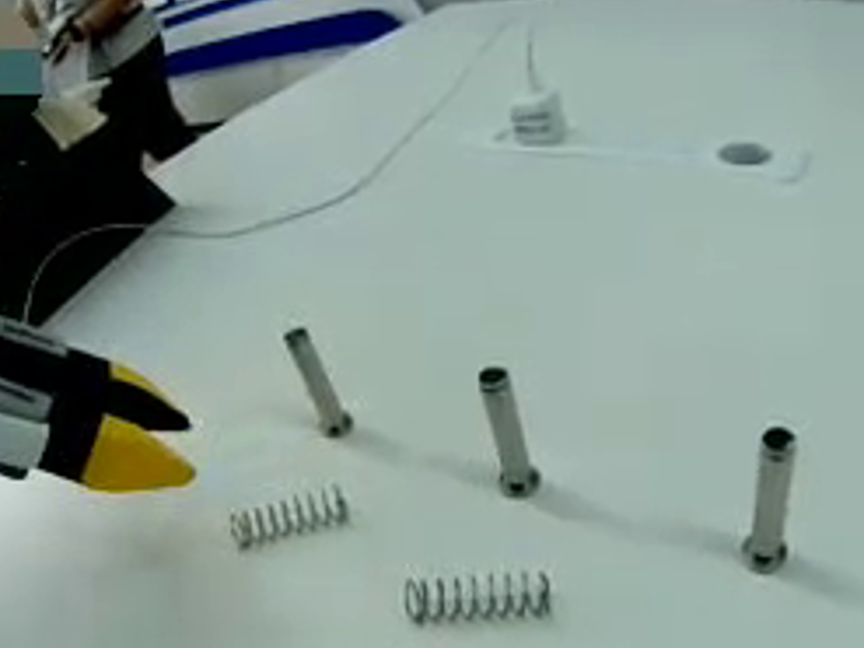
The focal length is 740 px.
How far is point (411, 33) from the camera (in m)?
1.033
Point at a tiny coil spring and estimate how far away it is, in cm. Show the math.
Pixel: (494, 597)
Opposite edges: (407, 601), (550, 594)
Apparent size = √((550 - 407)² + (601 - 594)²) = 143 px
Real size ≈ 5.2 cm
Distance from the camera = focal length · real size / apparent size = 740 · 5.2 / 143 = 26.9 cm
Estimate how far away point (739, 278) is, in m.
0.353
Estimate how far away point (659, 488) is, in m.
0.272
